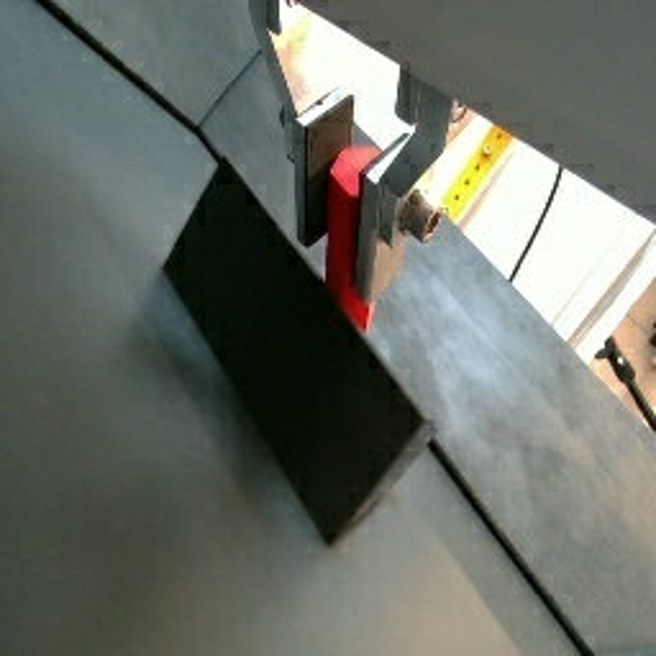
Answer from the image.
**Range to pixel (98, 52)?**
The depth is 37.4 centimetres.

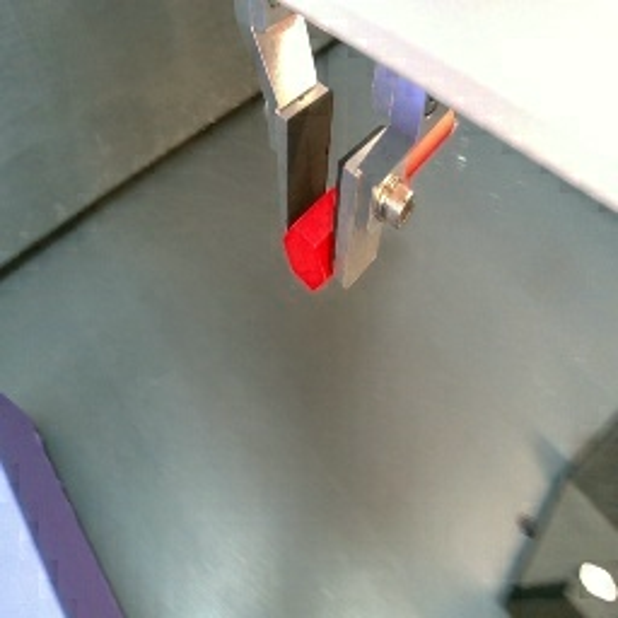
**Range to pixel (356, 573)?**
The depth is 16.8 centimetres.

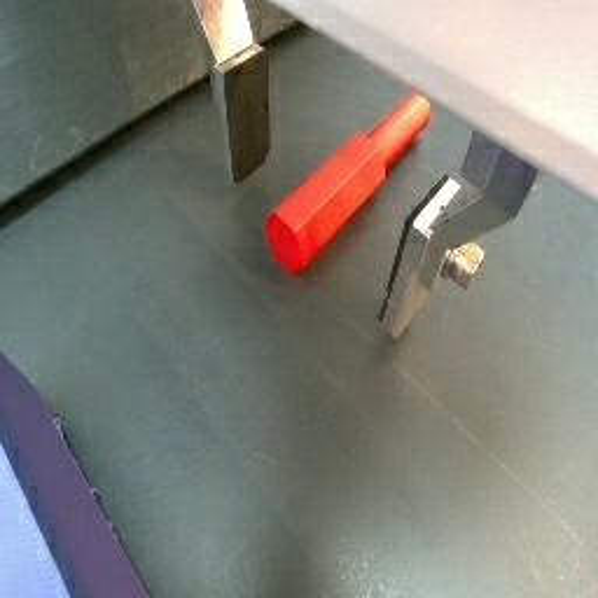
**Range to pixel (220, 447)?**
The depth is 11.9 centimetres.

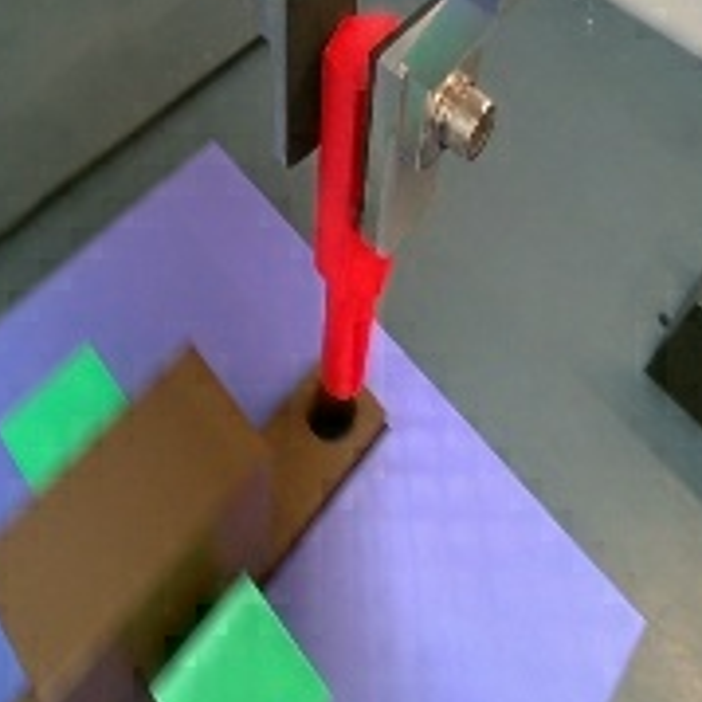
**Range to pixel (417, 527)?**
The depth is 22.5 centimetres.

